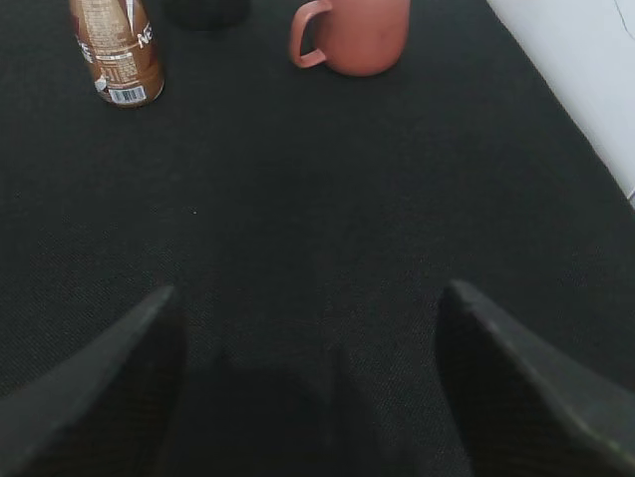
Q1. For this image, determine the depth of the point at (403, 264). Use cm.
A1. 33.7 cm.

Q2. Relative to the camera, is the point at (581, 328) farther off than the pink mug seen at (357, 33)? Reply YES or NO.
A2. NO.

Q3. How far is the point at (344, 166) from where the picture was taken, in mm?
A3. 377 mm.

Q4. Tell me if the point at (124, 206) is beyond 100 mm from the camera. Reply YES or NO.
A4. YES.

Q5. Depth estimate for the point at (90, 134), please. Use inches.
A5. 15.4 in.

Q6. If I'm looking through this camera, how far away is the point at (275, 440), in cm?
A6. 28.0 cm.

